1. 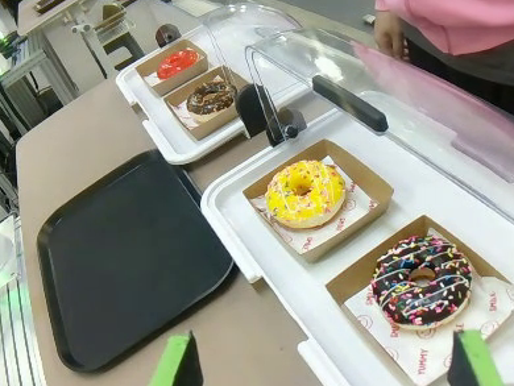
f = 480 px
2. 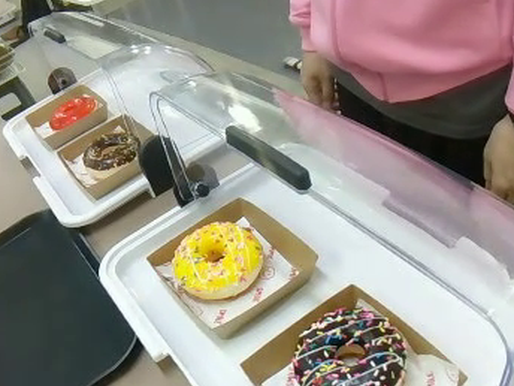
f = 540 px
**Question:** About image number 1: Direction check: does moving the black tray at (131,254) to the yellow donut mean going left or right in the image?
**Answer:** right

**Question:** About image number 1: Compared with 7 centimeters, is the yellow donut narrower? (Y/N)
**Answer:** N

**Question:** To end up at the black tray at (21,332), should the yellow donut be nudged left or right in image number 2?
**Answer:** left

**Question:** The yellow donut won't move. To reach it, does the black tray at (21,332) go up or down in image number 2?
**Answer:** up

